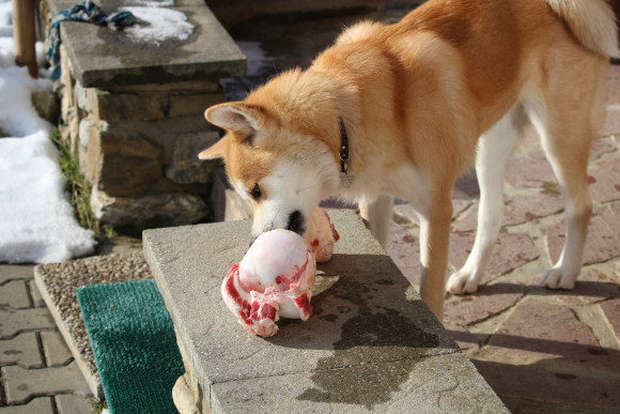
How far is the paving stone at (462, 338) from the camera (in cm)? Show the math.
Edges: (446, 321), (474, 353)
True size ≈ 18.9 cm
Apparent size = √((474 - 446)² + (353 - 321)²) = 43 px
Focal length ≈ 810 px
Distance from the camera = focal length · true size / apparent size = 810 · 18.9 / 43 = 356.0 cm
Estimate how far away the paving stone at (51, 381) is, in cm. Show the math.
Edges: (3, 386), (82, 377)
True size ≈ 32.5 cm
Apparent size = √((82 - 3)² + (386 - 377)²) = 80 px
Distance from the camera = focal length · true size / apparent size = 810 · 32.5 / 80 = 329.1 cm
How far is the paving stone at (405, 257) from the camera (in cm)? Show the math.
Edges: (412, 228), (417, 292)
True size ≈ 34.1 cm
Apparent size = √((417 - 412)² + (292 - 228)²) = 64 px
Distance from the camera = focal length · true size / apparent size = 810 · 34.1 / 64 = 431.6 cm
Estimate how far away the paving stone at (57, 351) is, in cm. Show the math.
Edges: (50, 330), (60, 366)
True size ≈ 16.1 cm
Apparent size = √((60 - 50)² + (366 - 330)²) = 37 px
Distance from the camera = focal length · true size / apparent size = 810 · 16.1 / 37 = 352.5 cm
